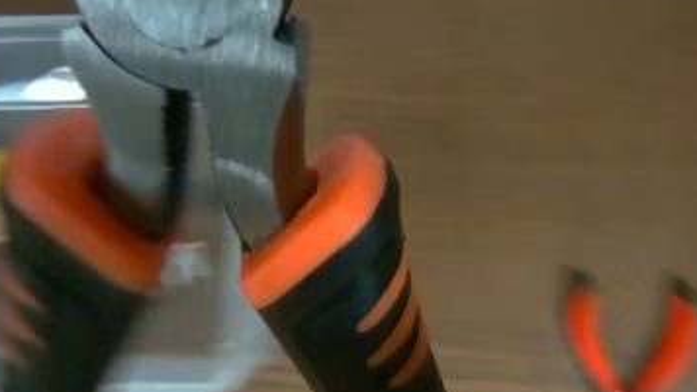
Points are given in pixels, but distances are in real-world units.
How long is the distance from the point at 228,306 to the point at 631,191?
0.256 m

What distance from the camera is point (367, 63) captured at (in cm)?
41.2

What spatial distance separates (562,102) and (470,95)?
0.186 feet

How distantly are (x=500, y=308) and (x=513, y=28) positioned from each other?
0.577 feet

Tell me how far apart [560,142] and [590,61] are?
5.5 cm

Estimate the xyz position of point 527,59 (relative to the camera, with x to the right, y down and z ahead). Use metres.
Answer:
(0.113, -0.085, 0.395)

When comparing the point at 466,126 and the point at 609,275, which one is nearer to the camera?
the point at 609,275

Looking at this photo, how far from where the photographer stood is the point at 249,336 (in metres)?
0.392

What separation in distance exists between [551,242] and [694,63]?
0.142m

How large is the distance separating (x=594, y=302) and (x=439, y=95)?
6.22 inches

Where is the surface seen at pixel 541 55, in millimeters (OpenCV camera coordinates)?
(121, -87, 394)

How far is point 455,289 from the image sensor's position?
375 millimetres

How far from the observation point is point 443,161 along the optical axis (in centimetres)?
39.1

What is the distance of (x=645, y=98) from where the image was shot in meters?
0.378

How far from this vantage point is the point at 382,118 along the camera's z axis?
1.323 ft

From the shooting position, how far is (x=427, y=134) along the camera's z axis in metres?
0.396

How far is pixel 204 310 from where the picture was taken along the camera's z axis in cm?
39.9

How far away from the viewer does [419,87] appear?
1.323ft

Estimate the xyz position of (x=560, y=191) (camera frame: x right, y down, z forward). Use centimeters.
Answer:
(12.9, -0.3, 37.6)
